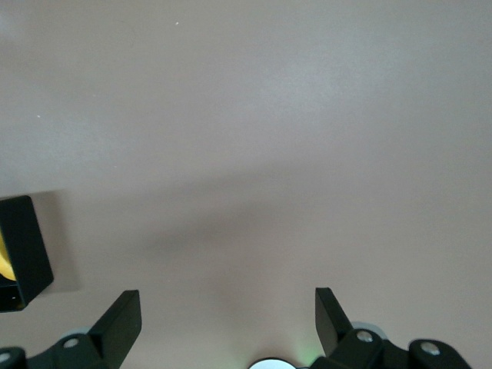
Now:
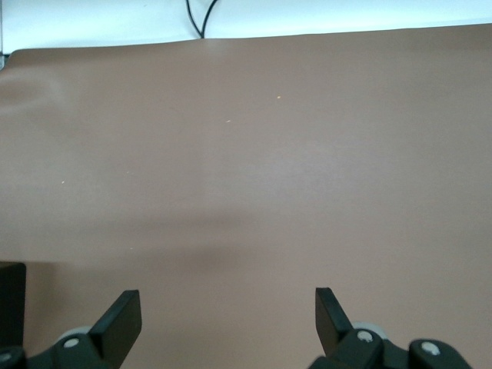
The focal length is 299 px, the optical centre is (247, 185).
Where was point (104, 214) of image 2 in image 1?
[86, 140]
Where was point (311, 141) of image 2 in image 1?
[264, 27]
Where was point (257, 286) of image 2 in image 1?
[235, 181]
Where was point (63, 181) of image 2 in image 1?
[41, 116]
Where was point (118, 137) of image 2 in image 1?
[78, 63]
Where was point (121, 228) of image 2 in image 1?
[103, 150]
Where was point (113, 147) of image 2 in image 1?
[76, 73]
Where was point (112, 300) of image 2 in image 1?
[113, 215]
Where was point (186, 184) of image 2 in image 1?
[152, 97]
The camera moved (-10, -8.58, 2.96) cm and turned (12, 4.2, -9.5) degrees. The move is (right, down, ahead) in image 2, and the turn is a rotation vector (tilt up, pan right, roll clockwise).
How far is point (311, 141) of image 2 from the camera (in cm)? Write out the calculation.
In image 1: (264, 27)
Lens distortion: small
With the camera's turn undone = (264, 27) rotated by (-12, -4.2, 9.5) degrees = (260, 103)
Shift in x = 260 - 311 = -51 px
Pixels from centre = 260 - 247 = 13 px
Depth = (focal length × move right - pixels from centre × move ahead) / shift = (299 × (-10) - 13 × 2.96) / (-51) = (-2990 - 38.48) / (-51) = -3028.48 / (-51) = 59.4 cm
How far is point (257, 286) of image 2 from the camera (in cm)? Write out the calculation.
In image 1: (235, 181)
Lens distortion: small
With the camera's turn undone = (235, 181) rotated by (-12, -4.2, 9.5) degrees = (208, 240)
Shift in x = 208 - 257 = -49 px
Pixels from centre = 208 - 247 = -39 px
Depth = (focal length × move right - pixels from centre × move ahead) / shift = (299 × (-10) - (-39) × 2.96) / (-49) = (-2990 - (-115.44)) / (-49) = -2874.56 / (-49) = 58.7 cm
